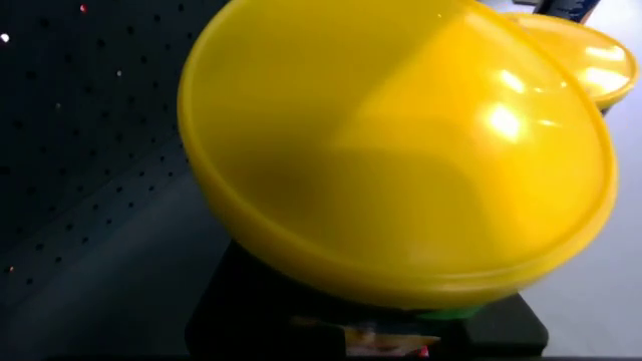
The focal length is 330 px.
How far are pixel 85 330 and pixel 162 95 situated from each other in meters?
0.217

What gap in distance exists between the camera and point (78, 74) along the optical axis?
254 mm

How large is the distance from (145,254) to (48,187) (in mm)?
99

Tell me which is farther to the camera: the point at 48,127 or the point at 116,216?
the point at 116,216

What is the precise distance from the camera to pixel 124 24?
26.5 cm

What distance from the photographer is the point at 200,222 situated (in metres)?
0.344

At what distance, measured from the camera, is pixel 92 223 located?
31.4 cm

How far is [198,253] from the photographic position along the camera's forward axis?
32.1cm

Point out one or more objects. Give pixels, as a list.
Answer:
- yellow lid (401, 149)

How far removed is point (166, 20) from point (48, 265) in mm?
245

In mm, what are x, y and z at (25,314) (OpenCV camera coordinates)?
(-258, 112, 287)

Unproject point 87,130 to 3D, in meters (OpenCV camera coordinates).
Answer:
(-0.198, -0.047, 0.277)

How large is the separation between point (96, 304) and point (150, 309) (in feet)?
0.167

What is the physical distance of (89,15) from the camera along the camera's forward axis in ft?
0.800

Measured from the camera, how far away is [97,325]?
0.919ft

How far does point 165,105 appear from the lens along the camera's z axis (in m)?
0.324

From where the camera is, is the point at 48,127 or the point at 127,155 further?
the point at 127,155
